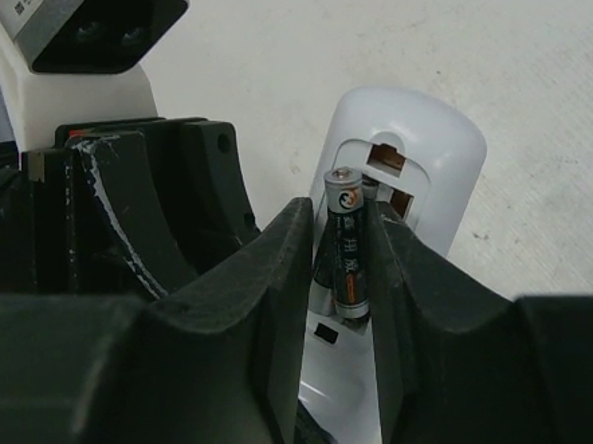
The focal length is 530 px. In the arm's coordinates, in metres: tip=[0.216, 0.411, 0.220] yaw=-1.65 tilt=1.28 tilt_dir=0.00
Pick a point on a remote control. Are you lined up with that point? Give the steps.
Remote control: at (412, 149)
Where the gripper would land if it went straight down: (338, 213)
Offset right in the picture ≈ 0.024 m
Offset up in the picture ≈ 0.013 m
Picture right, in the arm's axes = (cos(yaw), sin(yaw)) = (cos(-1.65), sin(-1.65)) = (-0.079, -0.997)
Picture up, in the arm's axes = (-sin(yaw), cos(yaw)) = (0.997, -0.079)
Move = offset right × picture right + offset up × picture up = 0.024 × (-0.079, -0.997) + 0.013 × (0.997, -0.079) = (0.011, -0.025) m
Target = tip + move = (0.216, 0.411) + (0.011, -0.025) = (0.227, 0.386) m
Distance to move = √(0.011² + (-0.025)²) = 0.027 m
Lined up (within 0.02 m)? 0.027 ≥ 0.02, so no
